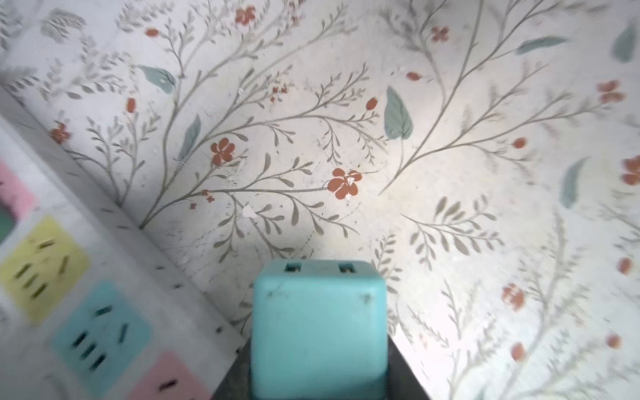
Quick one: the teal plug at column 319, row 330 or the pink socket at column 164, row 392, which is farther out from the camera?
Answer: the pink socket
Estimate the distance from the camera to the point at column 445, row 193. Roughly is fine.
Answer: ~144 mm
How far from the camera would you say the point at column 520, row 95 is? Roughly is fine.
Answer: ~153 mm
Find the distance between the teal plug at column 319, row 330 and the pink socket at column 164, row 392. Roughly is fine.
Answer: ~81 mm
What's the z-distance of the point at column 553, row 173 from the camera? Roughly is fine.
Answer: ~143 mm
